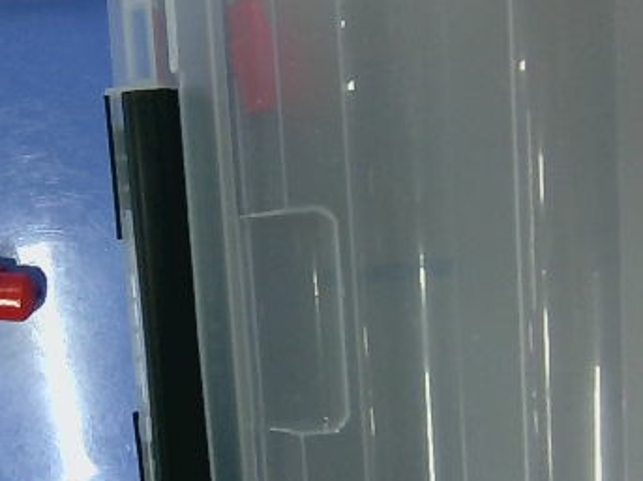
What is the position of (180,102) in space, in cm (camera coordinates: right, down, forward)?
(-4.9, -4.9, 30.2)

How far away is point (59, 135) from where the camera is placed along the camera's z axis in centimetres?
46.5

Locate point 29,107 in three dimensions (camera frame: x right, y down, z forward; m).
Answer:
(-0.160, -0.073, 0.462)

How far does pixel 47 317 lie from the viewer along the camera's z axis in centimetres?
47.6

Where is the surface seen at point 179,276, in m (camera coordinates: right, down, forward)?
(-0.051, 0.013, 0.307)

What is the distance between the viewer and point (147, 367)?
0.31 meters

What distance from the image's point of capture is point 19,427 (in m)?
0.48

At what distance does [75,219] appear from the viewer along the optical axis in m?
0.47

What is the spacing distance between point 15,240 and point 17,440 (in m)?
0.12

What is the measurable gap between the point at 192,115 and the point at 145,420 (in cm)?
11.3

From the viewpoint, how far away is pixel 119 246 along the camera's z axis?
475 mm

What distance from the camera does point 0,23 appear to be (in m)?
0.46

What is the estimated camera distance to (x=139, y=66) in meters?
0.30

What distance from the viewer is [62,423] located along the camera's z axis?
19.03 inches
